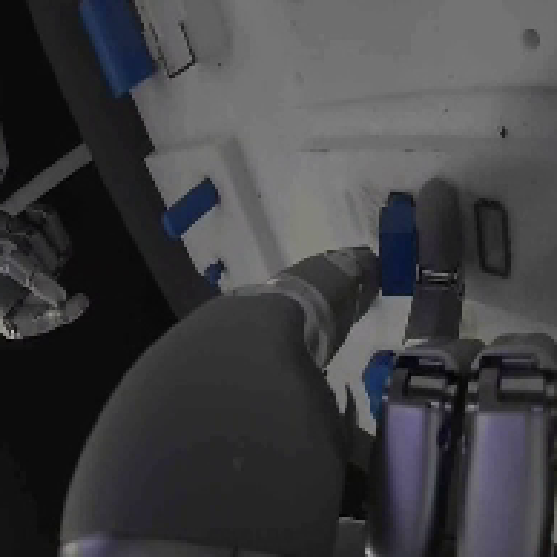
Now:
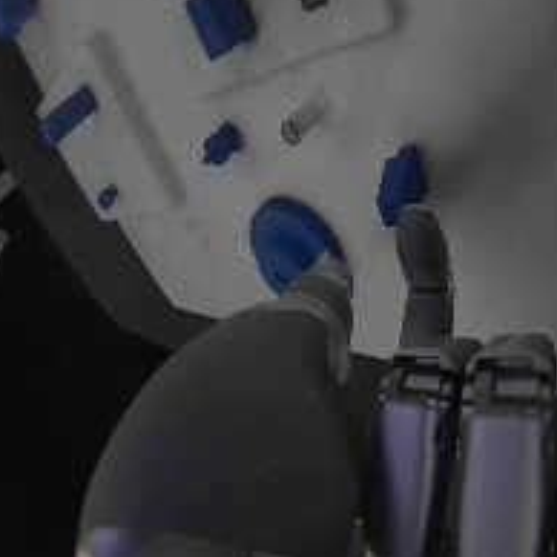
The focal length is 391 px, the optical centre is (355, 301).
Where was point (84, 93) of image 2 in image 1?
[207, 187]
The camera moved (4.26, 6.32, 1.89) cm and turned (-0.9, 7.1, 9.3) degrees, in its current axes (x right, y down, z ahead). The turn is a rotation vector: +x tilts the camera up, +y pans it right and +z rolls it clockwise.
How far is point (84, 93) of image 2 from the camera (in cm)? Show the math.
Same point in image 1: (207, 187)
Lens distortion: too large to triangulate
Depth ~ 19.8 cm
